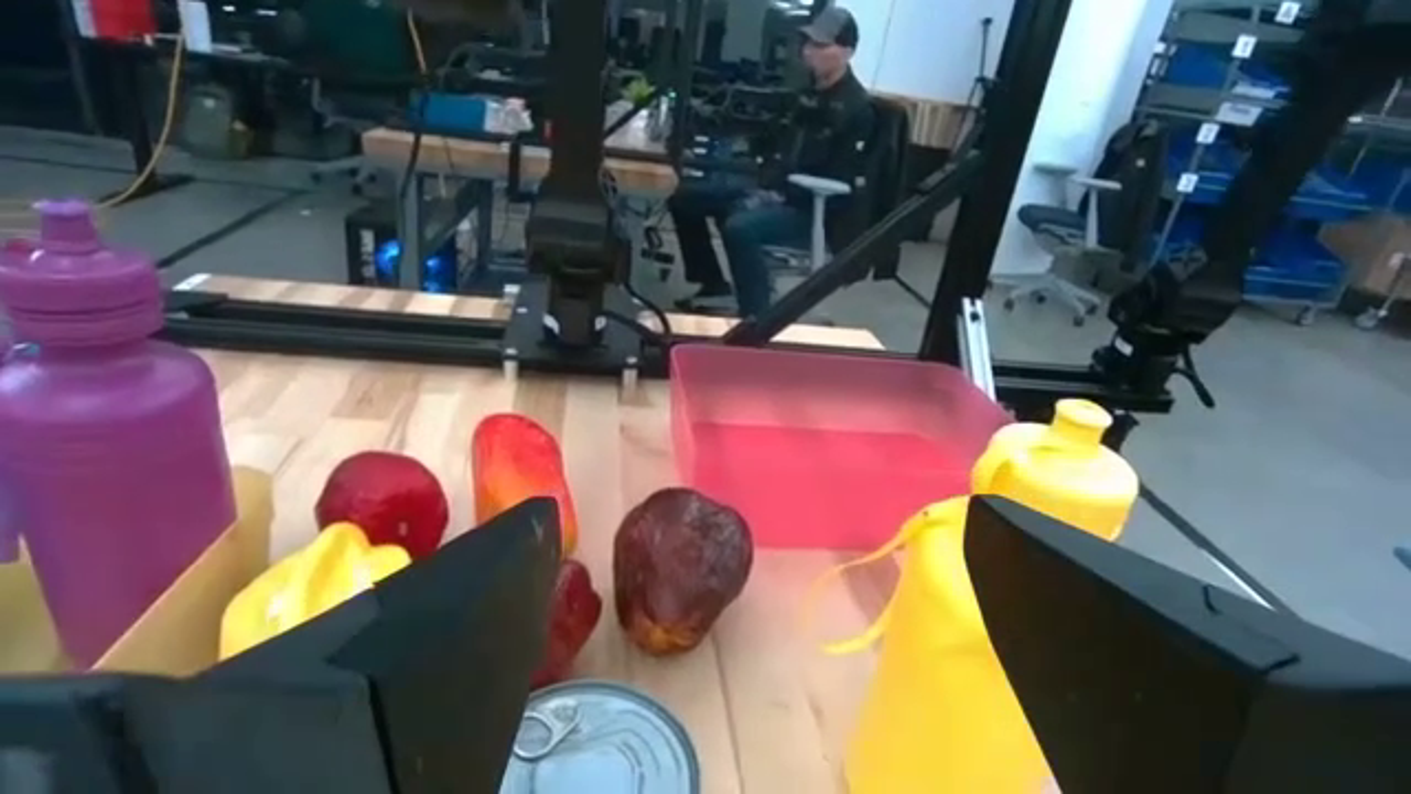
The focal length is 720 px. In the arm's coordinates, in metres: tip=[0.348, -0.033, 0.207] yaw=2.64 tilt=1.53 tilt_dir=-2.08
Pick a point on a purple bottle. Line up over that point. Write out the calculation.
Purple bottle: pixel (115, 470)
Where the gripper would land: below the picture
Offset right in the picture ≈ -0.231 m
Offset up in the picture ≈ 0.146 m
Picture right, in the arm's axes = (cos(yaw), sin(yaw)) = (cos(2.64), sin(2.64)) = (-0.877, 0.481)
Picture up, in the arm's axes = (-sin(yaw), cos(yaw)) = (-0.481, -0.877)
Move = offset right × picture right + offset up × picture up = -0.231 × (-0.877, 0.481) + 0.146 × (-0.481, -0.877) = (0.132, -0.239) m
Goal = tip + move = (0.348, -0.033) + (0.132, -0.239) = (0.480, -0.272) m
Length of the move = √(0.132² + (-0.239)²) = 0.273 m
Lined up before the move (within 0.02 m)? 0.273 ≥ 0.02, so no
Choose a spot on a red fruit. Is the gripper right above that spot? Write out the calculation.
Red fruit: pixel (384, 495)
Where the gripper would land: below the picture
Offset right in the picture ≈ -0.165 m
Offset up in the picture ≈ 0.230 m
Picture right, in the arm's axes = (cos(yaw), sin(yaw)) = (cos(2.64), sin(2.64)) = (-0.877, 0.481)
Picture up, in the arm's axes = (-sin(yaw), cos(yaw)) = (-0.481, -0.877)
Move = offset right × picture right + offset up × picture up = -0.165 × (-0.877, 0.481) + 0.230 × (-0.481, -0.877) = (0.034, -0.281) m
Goal = tip + move = (0.348, -0.033) + (0.034, -0.281) = (0.382, -0.314) m
Length of the move = √(0.034² + (-0.281)²) = 0.283 m
Lined up (within 0.02 m)? 0.283 ≥ 0.02, so no
